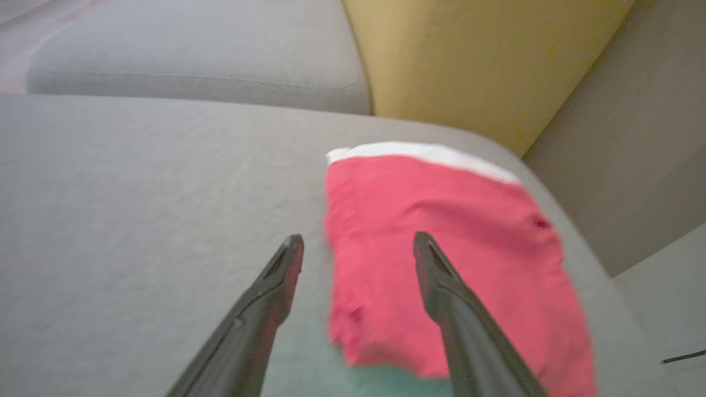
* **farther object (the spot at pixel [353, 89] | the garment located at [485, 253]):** spot at pixel [353, 89]
